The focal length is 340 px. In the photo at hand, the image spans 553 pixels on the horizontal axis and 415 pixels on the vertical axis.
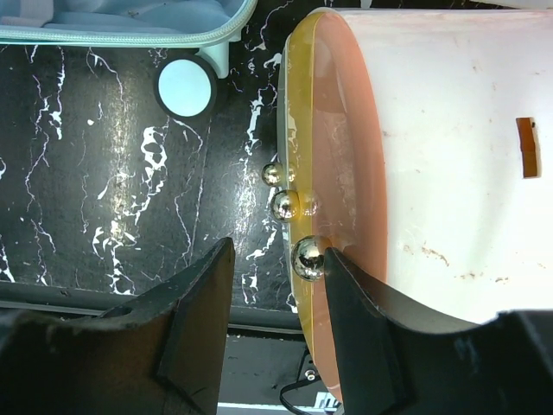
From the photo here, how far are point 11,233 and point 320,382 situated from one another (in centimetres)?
42.0

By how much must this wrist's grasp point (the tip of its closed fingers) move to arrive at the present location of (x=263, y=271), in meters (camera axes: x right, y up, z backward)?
(-0.019, -0.054, -0.260)

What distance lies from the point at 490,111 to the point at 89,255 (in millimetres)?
397

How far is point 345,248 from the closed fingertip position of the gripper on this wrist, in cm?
3.0

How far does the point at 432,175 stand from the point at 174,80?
0.232 m

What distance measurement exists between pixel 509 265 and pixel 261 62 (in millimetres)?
276

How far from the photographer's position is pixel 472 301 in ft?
0.420

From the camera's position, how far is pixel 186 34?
207 mm

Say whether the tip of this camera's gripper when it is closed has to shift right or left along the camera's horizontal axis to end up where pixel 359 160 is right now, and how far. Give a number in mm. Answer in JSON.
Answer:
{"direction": "right", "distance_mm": 31}

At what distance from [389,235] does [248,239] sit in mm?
284

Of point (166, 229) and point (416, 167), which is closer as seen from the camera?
point (416, 167)

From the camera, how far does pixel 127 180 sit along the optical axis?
1.152 feet

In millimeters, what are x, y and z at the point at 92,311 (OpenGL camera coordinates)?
(-227, -122, -407)

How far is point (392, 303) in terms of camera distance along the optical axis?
0.275 feet

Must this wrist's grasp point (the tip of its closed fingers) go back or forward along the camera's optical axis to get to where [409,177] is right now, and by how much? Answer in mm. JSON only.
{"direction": "back", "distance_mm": 33}

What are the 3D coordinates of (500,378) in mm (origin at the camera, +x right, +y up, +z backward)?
(23, -18, -35)

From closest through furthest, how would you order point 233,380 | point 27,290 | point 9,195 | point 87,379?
point 87,379 < point 9,195 < point 27,290 < point 233,380

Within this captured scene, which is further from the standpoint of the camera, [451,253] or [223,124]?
[223,124]

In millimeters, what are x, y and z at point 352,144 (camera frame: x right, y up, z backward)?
(28, 25, -130)

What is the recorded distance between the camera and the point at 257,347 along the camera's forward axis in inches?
17.65

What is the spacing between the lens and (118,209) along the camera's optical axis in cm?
36.2

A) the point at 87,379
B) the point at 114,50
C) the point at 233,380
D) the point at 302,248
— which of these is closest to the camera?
the point at 87,379

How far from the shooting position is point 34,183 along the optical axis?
34.2 cm

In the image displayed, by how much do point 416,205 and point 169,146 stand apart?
284 millimetres

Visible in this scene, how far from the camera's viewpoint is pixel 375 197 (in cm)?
11.7

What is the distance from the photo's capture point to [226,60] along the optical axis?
0.288 meters

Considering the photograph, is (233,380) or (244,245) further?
(233,380)
